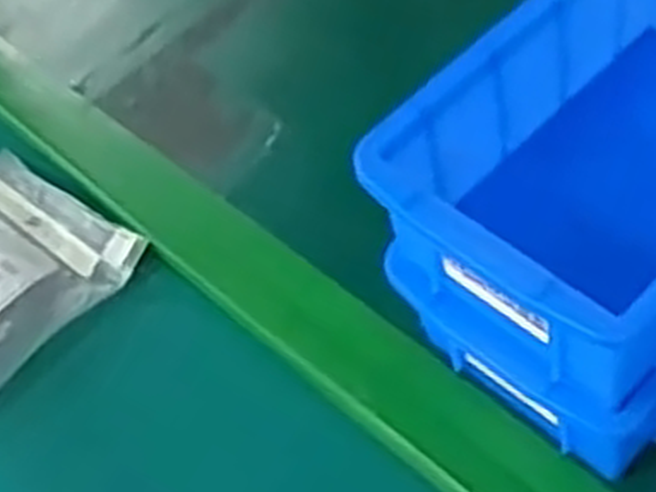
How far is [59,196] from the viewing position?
18.82 inches

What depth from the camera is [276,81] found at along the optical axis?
1.620ft

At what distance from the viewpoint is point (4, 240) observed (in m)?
0.47

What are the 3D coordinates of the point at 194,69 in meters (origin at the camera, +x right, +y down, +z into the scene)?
(-0.056, -0.075, 0.500)

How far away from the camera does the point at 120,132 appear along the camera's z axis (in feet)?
1.59

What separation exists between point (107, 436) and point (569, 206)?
251 millimetres

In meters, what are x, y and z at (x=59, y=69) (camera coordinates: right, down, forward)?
(-0.114, -0.075, 0.509)

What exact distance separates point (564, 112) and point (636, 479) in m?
0.12

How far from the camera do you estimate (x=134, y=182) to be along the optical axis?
1.532ft

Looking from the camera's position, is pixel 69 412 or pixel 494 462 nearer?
pixel 494 462

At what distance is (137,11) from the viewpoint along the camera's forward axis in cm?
52.0

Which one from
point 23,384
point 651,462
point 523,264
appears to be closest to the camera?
point 523,264

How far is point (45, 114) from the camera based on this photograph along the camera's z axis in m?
0.49

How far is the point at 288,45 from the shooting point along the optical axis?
503 millimetres

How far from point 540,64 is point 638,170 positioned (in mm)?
45

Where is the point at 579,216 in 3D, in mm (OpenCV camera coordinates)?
(75, -9, 345)

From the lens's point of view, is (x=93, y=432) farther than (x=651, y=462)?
Yes

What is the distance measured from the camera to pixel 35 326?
1.473 ft

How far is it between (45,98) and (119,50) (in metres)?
0.04

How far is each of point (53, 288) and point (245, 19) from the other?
144 millimetres

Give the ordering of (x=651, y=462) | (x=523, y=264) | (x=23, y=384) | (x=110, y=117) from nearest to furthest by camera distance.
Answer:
(x=523, y=264), (x=651, y=462), (x=23, y=384), (x=110, y=117)

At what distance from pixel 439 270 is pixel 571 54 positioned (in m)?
0.09
